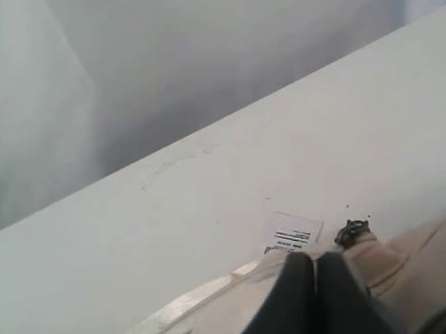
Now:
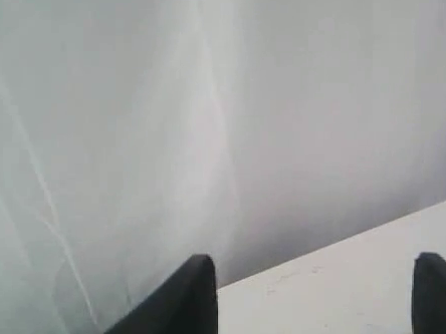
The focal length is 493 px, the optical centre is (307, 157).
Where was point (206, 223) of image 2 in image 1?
[37, 107]
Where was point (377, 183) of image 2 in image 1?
[289, 24]
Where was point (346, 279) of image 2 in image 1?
[250, 156]
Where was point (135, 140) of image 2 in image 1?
out of view
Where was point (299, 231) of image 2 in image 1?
[191, 101]
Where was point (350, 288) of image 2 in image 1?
[254, 168]
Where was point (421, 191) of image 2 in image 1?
[352, 29]
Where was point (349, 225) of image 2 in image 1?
[261, 85]
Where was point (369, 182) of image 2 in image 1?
[277, 24]
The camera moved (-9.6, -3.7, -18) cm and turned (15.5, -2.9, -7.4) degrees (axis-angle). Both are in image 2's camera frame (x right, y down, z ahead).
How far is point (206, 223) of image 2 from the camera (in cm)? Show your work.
In image 1: (37, 107)
Lens distortion: small
With the camera's turn undone = (37, 107) rotated by (-15.5, 2.9, 7.4) degrees = (68, 208)
Shift in x = 68 − 206 = -138 px
Pixels from centre = 68 − 307 = -239 px
Depth = (focal length × move right − pixels from centre × move ahead) / shift = (493 × (-9.6) − (-239) × (-18)) / (-138) = (-4732.8 − 4302) / (-138) = -9034.8 / (-138) = 65.5 cm
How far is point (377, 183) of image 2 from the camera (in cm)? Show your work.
In image 1: (289, 24)
Lens distortion: small
With the camera's turn undone = (289, 24) rotated by (-15.5, 2.9, 7.4) degrees = (322, 161)
Shift in x = 322 − 377 = -55 px
Pixels from centre = 322 − 307 = 15 px
Depth = (focal length × move right − pixels from centre × move ahead) / shift = (493 × (-9.6) − 15 × (-18)) / (-55) = (-4732.8 − (-270)) / (-55) = -4462.8 / (-55) = 81.1 cm
